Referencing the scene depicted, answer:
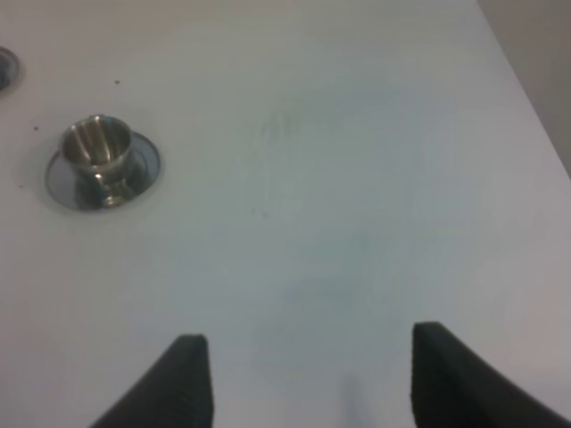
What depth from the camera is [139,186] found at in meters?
0.455

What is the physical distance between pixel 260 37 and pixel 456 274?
0.338 m

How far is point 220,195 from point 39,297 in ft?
0.526

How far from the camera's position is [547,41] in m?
0.606

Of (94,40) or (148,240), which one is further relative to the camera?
(94,40)

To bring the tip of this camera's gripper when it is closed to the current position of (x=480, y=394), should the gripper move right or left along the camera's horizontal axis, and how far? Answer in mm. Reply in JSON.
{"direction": "right", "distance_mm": 26}

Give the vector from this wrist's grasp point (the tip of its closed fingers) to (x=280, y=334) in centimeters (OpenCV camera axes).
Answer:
(-0.7, 5.4, 26.9)

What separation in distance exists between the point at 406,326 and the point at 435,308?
1.13 inches

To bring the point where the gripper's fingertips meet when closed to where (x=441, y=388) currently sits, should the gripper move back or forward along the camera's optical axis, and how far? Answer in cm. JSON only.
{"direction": "back", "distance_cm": 2.3}

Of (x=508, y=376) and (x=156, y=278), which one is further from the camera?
(x=156, y=278)

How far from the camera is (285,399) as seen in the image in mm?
362

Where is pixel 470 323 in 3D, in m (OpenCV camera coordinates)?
(0.138, 0.078, 0.399)

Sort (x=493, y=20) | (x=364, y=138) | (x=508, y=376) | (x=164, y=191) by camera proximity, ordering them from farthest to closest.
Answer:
(x=493, y=20) → (x=364, y=138) → (x=164, y=191) → (x=508, y=376)

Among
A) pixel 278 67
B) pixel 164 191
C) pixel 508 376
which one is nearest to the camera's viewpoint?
pixel 508 376

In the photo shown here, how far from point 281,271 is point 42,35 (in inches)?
15.13

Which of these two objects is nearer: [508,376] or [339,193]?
[508,376]

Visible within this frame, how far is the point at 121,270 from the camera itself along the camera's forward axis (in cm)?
41.5

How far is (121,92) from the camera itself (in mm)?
533

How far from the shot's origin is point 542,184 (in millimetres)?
481

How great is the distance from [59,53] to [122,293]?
0.981 feet

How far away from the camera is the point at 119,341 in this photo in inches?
15.03

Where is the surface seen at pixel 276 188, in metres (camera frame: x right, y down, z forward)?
(-0.006, -0.025, 0.469)

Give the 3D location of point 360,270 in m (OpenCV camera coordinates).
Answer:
(0.061, 0.042, 0.423)

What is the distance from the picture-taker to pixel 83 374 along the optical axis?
36.7 cm

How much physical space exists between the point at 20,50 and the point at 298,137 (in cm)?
30.9

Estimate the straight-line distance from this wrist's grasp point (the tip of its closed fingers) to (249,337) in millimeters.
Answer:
274

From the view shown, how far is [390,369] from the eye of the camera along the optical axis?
376 mm
